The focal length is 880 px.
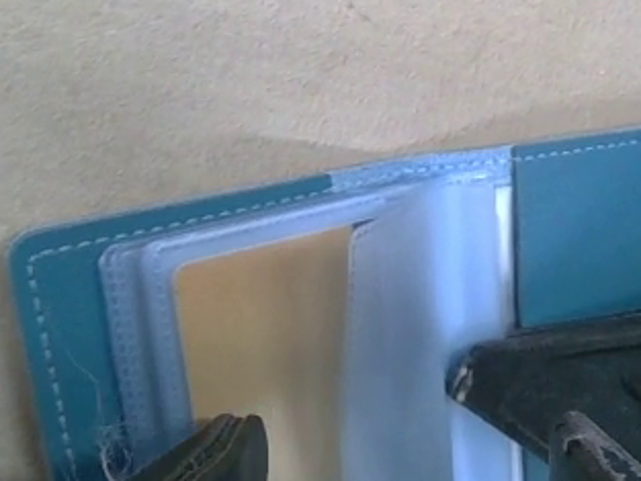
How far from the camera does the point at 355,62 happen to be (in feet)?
0.56

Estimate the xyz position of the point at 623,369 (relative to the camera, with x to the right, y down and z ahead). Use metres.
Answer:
(0.062, 0.026, 0.172)

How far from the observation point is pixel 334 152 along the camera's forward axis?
17.2cm

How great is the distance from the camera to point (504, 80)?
0.19 m

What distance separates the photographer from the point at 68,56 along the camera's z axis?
146 mm

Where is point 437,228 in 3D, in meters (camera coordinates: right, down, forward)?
(0.024, -0.002, 0.179)

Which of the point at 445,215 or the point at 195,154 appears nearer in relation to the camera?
the point at 195,154

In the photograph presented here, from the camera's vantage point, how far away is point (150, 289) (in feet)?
0.52

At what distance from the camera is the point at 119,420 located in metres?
0.16

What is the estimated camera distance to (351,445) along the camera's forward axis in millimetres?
182

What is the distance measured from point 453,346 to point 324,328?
3.0 centimetres

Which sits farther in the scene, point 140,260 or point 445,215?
point 445,215

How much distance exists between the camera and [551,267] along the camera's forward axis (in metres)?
0.19

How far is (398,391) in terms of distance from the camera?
0.598ft

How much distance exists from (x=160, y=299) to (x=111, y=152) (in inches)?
1.04

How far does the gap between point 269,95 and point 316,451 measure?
0.234 ft

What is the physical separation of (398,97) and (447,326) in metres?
0.05

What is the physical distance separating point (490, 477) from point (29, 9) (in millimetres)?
134

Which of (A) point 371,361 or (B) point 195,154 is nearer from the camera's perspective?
(B) point 195,154

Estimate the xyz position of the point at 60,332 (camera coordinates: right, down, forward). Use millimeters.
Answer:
(-42, 15, 151)
